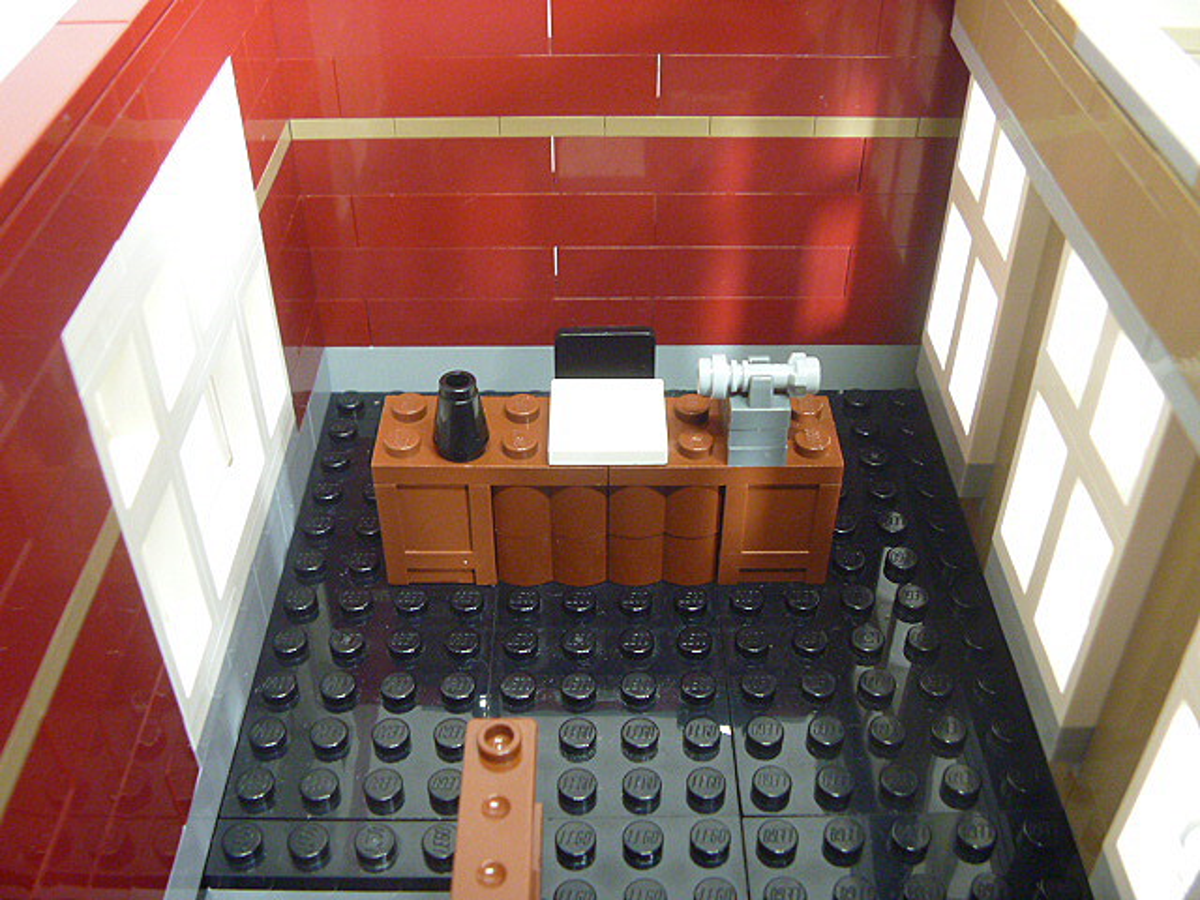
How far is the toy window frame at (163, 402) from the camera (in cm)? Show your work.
Edge pixels: (227, 61), (193, 746)
Real span: about 8.4 cm
Span in pixels = sqrt((227 - 193)^2 + (746 - 61)^2) = 686 px
Focal length: about 1210 px
Distance from the camera = focal length * real span / span in pixels = 1210 * 8.4 / 686 = 14.8 cm
